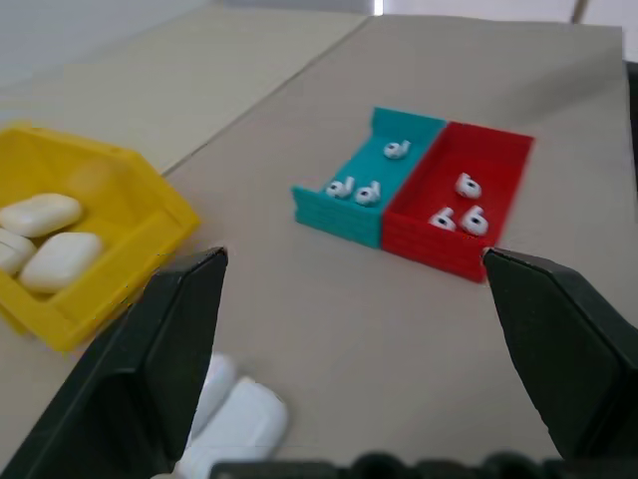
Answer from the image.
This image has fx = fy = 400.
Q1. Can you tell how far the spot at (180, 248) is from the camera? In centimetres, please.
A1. 28.9

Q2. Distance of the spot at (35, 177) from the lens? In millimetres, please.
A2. 309

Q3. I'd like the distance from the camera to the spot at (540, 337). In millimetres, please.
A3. 78

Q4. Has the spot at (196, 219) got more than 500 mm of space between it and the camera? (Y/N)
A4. N

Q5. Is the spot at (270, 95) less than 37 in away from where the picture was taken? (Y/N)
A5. Y

